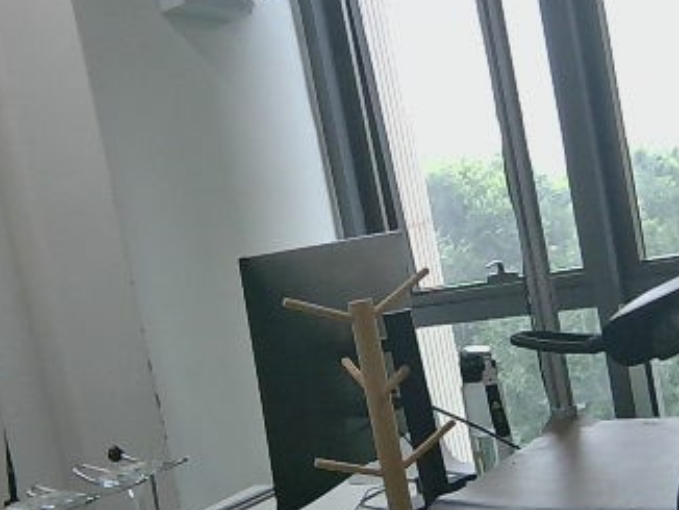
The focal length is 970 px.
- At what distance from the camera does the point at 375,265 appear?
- approximately 148.4 cm
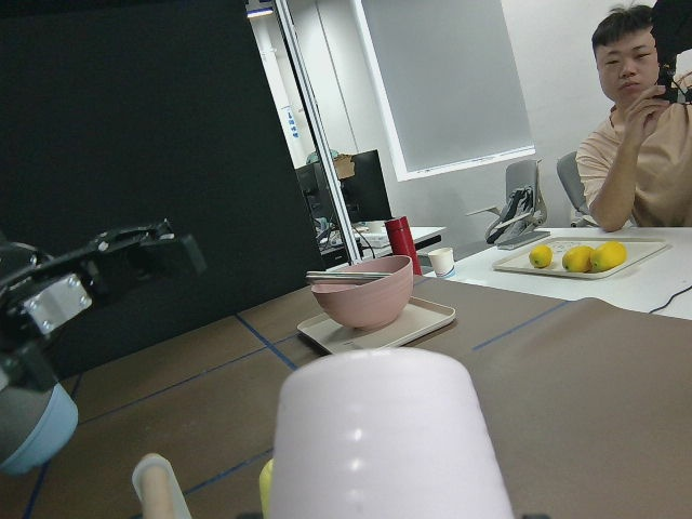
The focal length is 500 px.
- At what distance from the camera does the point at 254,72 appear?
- approximately 140.6 cm
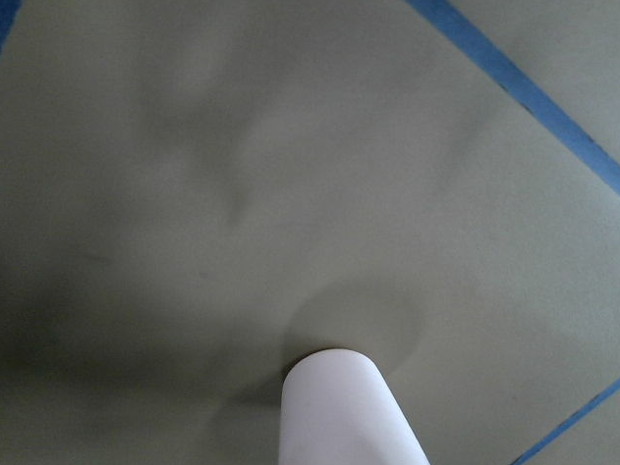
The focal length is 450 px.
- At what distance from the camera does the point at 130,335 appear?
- approximately 22.0 cm
